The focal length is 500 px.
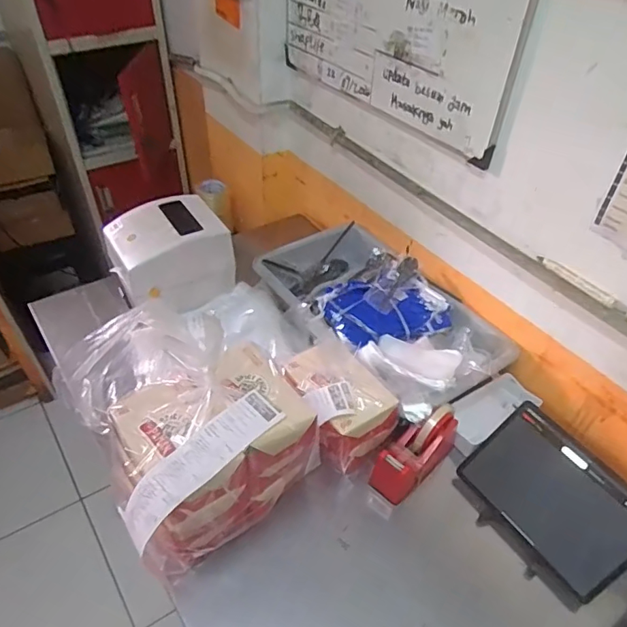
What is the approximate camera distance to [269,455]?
25.20 inches

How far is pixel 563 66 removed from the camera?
27.17 inches

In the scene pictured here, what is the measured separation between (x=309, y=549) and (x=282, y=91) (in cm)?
95.7

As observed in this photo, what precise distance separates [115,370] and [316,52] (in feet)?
2.443

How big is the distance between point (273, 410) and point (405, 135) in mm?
593

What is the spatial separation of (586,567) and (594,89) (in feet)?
2.081

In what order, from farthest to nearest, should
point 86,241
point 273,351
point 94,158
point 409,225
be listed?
point 86,241 → point 94,158 → point 409,225 → point 273,351

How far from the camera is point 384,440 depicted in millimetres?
803

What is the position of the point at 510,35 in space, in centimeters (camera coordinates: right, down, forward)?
(26.8, -37.0, 73.0)

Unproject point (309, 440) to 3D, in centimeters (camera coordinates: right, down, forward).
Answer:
(-0.5, 18.1, 68.6)

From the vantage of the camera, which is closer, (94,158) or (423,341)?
(423,341)

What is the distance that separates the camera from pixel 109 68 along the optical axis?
1.596 m

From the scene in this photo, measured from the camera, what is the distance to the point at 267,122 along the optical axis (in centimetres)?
122.1

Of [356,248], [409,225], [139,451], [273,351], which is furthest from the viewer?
[356,248]

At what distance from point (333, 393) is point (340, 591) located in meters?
0.308

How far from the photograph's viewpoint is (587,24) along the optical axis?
65.4 centimetres

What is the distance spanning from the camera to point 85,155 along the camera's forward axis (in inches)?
67.49

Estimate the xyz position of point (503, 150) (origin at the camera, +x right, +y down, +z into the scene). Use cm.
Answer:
(29.1, -24.2, 80.1)

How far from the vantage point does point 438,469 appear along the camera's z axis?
2.636ft

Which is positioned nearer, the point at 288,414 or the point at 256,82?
the point at 288,414

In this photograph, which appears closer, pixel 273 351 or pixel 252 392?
pixel 252 392

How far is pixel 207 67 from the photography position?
1.293m

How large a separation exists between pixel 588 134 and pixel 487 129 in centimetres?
15.6
